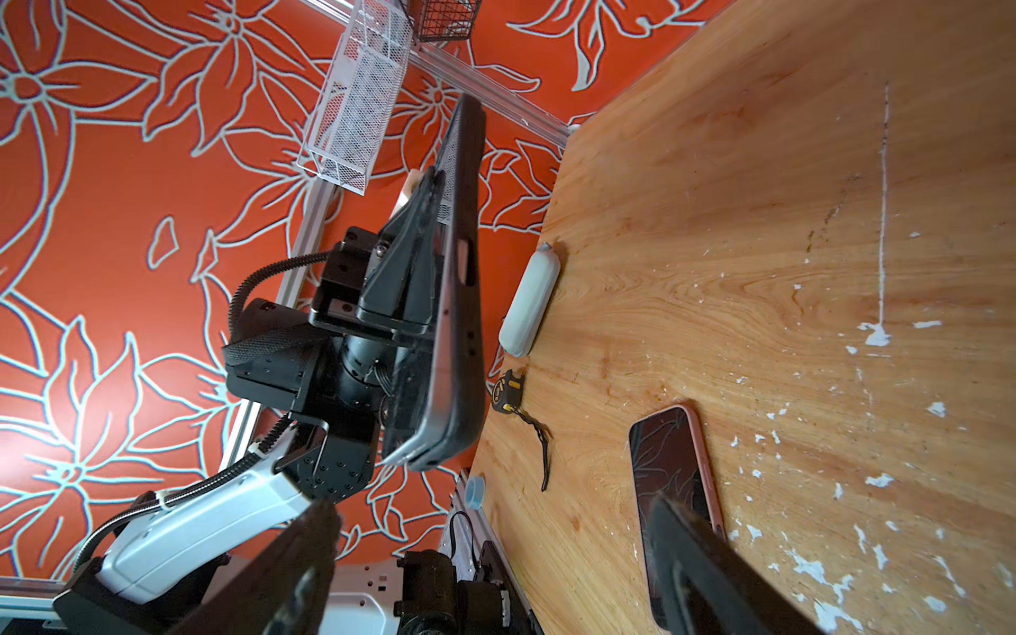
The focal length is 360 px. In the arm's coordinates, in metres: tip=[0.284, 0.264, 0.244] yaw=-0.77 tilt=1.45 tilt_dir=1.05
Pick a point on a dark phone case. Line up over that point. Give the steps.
Dark phone case: pixel (672, 470)
Going straight down, the gripper lands at: (957, 607)
Offset right in the picture ≈ -0.109 m
Offset up in the picture ≈ 0.101 m
Picture right, in the arm's axes = (cos(yaw), sin(yaw)) = (cos(-0.77), sin(-0.77)) = (0.718, -0.696)
Picture up, in the arm's axes = (-sin(yaw), cos(yaw)) = (0.696, 0.718)
Move = offset right × picture right + offset up × picture up = -0.109 × (0.718, -0.696) + 0.101 × (0.696, 0.718) = (-0.008, 0.148) m
Target = tip + move = (0.284, 0.264) + (-0.008, 0.148) = (0.276, 0.412) m
Distance to move = √((-0.008)² + 0.148²) = 0.148 m
Lined up already (within 0.02 m)? 0.148 ≥ 0.02, so no
